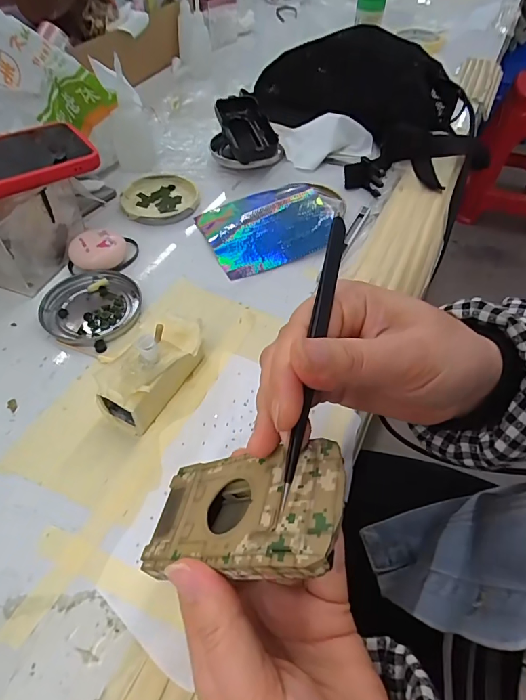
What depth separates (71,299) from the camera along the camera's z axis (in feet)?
1.176

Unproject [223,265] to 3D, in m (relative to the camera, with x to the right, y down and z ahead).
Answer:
(-0.037, -0.079, 0.392)

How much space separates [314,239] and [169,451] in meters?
0.242

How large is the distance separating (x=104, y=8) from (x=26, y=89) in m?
0.266

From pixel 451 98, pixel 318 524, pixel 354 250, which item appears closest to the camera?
pixel 318 524

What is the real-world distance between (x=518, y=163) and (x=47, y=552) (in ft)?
7.509

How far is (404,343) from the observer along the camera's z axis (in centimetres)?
17.4

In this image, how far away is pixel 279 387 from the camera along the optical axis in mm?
157

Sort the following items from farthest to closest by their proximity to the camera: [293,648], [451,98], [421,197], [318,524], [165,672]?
[451,98] > [421,197] > [165,672] > [293,648] > [318,524]

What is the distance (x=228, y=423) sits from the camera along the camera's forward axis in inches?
11.39

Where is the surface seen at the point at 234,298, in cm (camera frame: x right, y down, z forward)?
(-2.5, -4.5, 36.6)

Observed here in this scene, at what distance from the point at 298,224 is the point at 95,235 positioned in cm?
19.1

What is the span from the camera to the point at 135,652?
20.9cm

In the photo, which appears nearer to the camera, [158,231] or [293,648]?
[293,648]

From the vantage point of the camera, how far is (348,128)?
0.519m

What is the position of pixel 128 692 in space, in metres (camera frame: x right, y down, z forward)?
(-0.064, 0.162, 0.198)

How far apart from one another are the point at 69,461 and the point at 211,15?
0.840m

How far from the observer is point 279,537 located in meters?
0.148

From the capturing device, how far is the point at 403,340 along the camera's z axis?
6.91 inches

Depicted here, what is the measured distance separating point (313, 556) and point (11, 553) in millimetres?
193

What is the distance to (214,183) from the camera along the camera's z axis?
48.5 centimetres

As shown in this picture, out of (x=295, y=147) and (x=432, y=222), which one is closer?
(x=432, y=222)

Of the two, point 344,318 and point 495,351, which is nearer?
point 344,318
